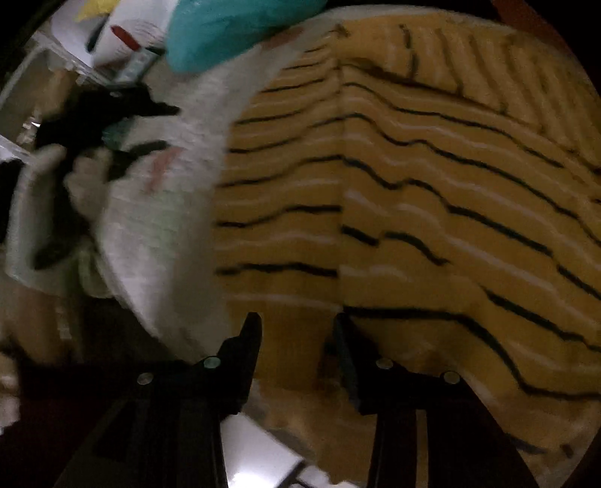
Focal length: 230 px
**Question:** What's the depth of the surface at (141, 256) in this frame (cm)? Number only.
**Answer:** 24.0

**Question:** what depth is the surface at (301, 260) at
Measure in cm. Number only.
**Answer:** 14.7

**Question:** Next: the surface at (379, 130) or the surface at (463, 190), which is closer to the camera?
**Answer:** surface at (463, 190)

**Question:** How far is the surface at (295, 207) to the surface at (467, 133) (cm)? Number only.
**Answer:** 14.0

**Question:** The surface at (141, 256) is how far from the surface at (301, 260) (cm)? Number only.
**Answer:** 21.7

